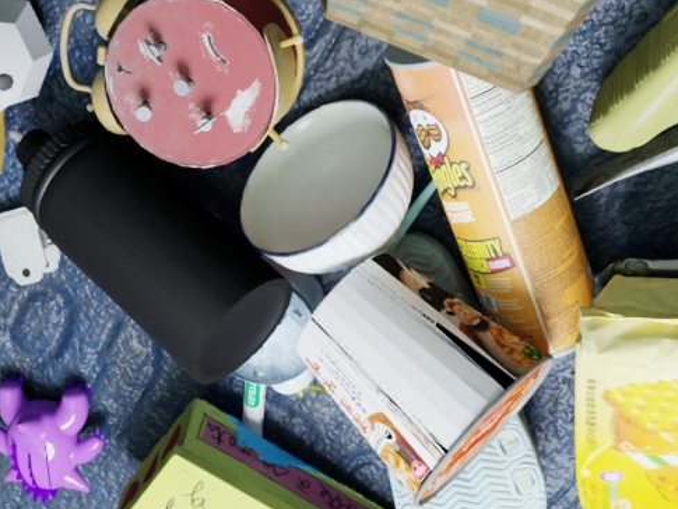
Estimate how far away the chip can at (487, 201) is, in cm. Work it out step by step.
Opposite edges: (452, 68), (558, 353)
Actual span across the view ≈ 18.7 cm
Apparent span = √((558 − 452)² + (353 − 68)²) = 304 px
Focal length ≈ 1280 px
Distance from the camera = focal length × actual span / apparent span = 1280 × 18.7 / 304 = 78.7 cm
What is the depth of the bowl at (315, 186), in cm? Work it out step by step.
Opposite edges: (326, 104), (326, 274)
Actual span across the view ≈ 10.9 cm
Apparent span = 274 − 104 = 170 px
Distance from the camera = focal length × actual span / apparent span = 1280 × 10.9 / 170 = 82.1 cm
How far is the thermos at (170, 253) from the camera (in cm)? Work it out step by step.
Opposite edges: (29, 130), (260, 351)
Actual span across the view ≈ 20.9 cm
Apparent span = √((260 − 29)² + (351 − 130)²) = 320 px
Distance from the camera = focal length × actual span / apparent span = 1280 × 20.9 / 320 = 83.6 cm
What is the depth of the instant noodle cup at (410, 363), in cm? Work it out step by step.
Opposite edges: (335, 287), (491, 440)
Actual span across the view ≈ 13.6 cm
Apparent span = √((491 − 335)² + (440 − 287)²) = 219 px
Distance from the camera = focal length × actual span / apparent span = 1280 × 13.6 / 219 = 79.5 cm
